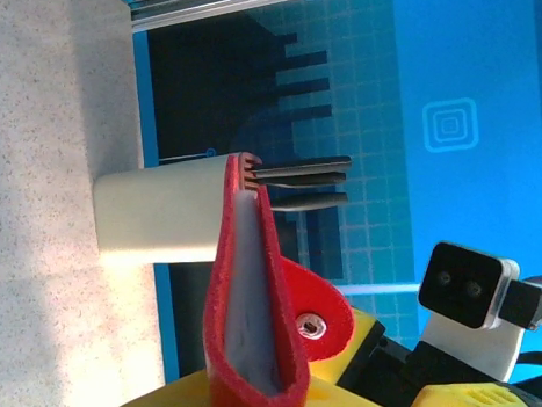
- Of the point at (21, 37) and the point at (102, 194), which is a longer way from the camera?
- the point at (102, 194)
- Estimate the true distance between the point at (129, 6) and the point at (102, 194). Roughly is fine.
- 37 centimeters
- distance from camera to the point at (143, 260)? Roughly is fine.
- 57 centimeters
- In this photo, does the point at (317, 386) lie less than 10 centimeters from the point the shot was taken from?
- yes
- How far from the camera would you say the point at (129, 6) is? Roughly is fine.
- 75 centimeters
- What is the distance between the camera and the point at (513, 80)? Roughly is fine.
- 68 centimeters
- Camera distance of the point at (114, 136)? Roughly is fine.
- 64 centimeters
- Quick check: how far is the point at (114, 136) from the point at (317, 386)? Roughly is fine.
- 62 centimeters
